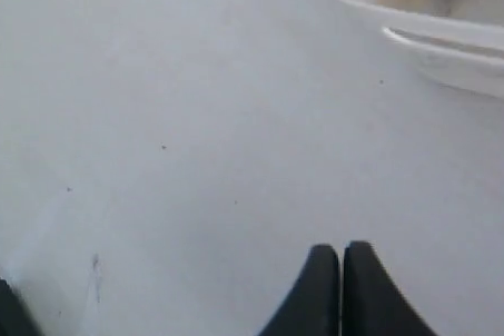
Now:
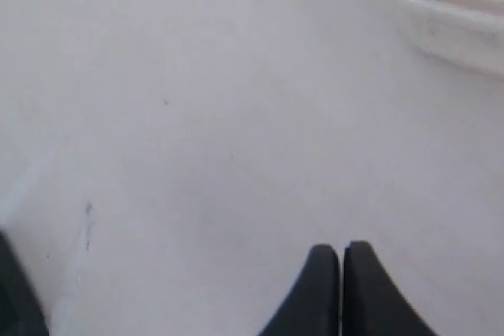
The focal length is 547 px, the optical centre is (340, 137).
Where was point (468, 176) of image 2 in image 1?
[491, 220]
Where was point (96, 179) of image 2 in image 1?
[101, 230]
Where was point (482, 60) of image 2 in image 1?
[497, 91]
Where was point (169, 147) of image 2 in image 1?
[172, 193]
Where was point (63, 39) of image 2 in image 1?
[59, 80]
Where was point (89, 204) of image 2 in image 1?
[96, 257]
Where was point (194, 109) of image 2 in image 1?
[194, 151]
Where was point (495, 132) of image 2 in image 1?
out of view
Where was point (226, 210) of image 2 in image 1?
[234, 262]
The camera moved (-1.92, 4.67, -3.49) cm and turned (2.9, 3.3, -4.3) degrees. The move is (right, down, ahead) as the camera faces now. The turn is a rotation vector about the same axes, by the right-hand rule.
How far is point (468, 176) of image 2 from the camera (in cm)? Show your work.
Same point in image 1: (491, 220)
Lens distortion: small
Corrected for the turn = (491, 220) rotated by (-2.9, -3.3, 4.3) degrees = (451, 257)
Disparity in y = 257 - 176 = 81 px
Pixels from centre = 257 - 137 = 120 px
Depth = (focal length × move down - pixels from centre × move ahead) / disparity = (547 × 4.67 - 120 × (-3.49)) / 81 = (2554.49 - (-418.8)) / 81 = 2973.29 / 81 = 36.7 cm
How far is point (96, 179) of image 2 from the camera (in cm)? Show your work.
Same point in image 1: (101, 230)
Lens distortion: small
Corrected for the turn = (101, 230) rotated by (-2.9, -3.3, 4.3) degrees = (52, 242)
Disparity in y = 242 - 179 = 63 px
Pixels from centre = 242 - 137 = 105 px
Depth = (focal length × move down - pixels from centre × move ahead) / disparity = (547 × 4.67 - 105 × (-3.49)) / 63 = (2554.49 - (-366.45)) / 63 = 2920.94 / 63 = 46.4 cm
